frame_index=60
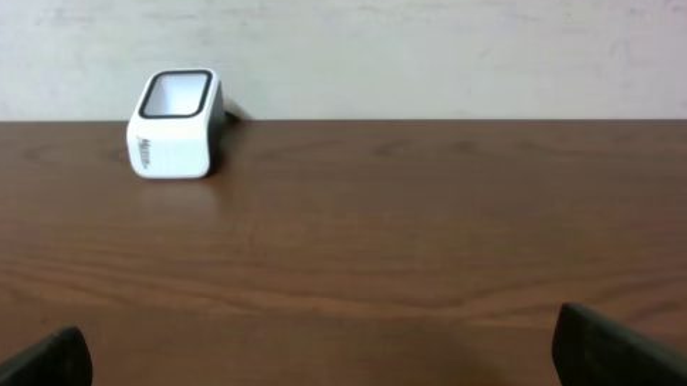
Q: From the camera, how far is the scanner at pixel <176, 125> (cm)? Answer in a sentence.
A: I'd estimate 45.8 centimeters.
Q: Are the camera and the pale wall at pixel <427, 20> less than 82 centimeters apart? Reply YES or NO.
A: YES.
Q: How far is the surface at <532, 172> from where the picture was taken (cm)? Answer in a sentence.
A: It's about 49.3 centimeters away.
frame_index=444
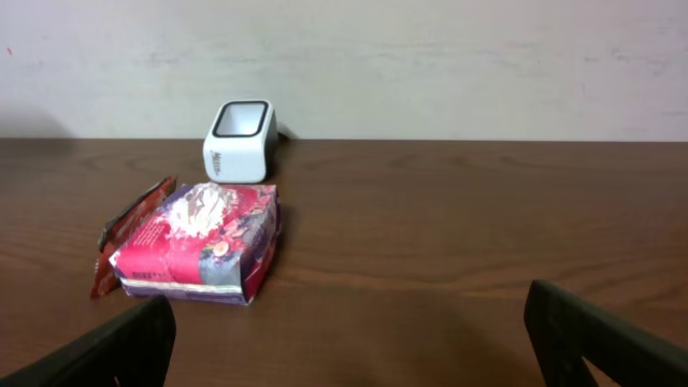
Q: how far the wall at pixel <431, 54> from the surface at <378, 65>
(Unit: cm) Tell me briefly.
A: approx 8.2 centimeters
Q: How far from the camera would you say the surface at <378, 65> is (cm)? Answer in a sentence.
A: Its depth is about 55.0 centimeters.
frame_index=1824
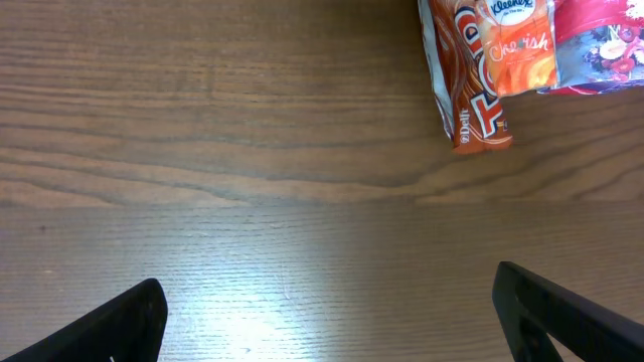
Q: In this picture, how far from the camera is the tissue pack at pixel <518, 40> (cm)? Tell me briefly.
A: Maybe 23.6 centimeters.
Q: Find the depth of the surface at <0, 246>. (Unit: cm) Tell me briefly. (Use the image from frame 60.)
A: Somewhere near 39.0 centimeters.
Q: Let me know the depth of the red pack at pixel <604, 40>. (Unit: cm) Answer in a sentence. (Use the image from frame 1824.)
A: It's roughly 21.8 centimeters from the lens.
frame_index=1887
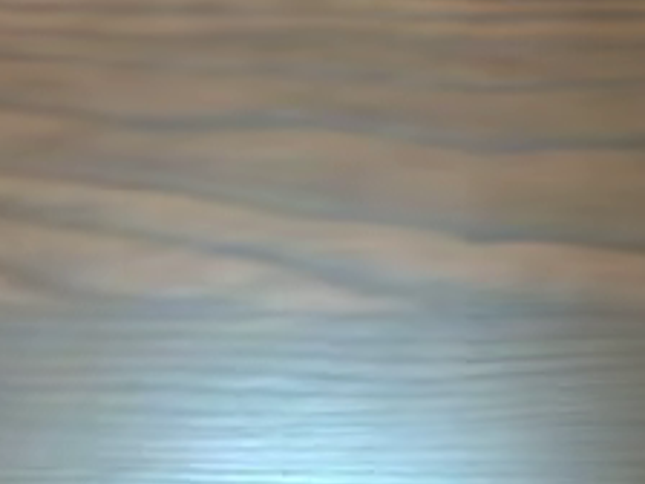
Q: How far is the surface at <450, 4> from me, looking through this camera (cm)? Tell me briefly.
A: Roughly 25.8 centimeters.
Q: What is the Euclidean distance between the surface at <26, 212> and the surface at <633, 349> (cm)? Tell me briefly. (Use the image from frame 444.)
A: About 61.9 centimeters, straight-line.
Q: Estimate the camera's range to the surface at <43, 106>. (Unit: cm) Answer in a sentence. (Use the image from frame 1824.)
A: It's roughly 24.4 centimeters from the lens.
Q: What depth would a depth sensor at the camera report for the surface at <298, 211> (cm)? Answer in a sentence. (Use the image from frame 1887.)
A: That's 27.3 centimeters.
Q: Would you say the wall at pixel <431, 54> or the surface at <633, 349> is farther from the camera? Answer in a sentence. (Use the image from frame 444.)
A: The wall at pixel <431, 54> is the farther one.
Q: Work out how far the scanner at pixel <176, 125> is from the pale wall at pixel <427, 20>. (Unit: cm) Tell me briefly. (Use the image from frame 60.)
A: Somewhere around 31.4 centimeters.
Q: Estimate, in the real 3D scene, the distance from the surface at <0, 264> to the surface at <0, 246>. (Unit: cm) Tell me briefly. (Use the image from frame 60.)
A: About 3.0 centimeters.
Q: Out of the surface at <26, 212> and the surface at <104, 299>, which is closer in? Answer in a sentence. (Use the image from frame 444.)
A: I'd say the surface at <104, 299>.
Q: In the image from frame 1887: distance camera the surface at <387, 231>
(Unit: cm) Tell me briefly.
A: 26.9 centimeters, roughly.
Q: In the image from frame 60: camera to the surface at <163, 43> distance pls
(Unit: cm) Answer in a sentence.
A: The surface at <163, 43> sits about 57.3 centimeters away.
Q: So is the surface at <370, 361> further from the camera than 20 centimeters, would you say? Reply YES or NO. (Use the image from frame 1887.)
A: YES.
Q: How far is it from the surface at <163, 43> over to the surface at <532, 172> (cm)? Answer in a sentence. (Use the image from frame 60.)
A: I'd say 46.7 centimeters.
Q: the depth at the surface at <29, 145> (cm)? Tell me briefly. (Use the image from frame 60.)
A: 56.9 centimeters, roughly.
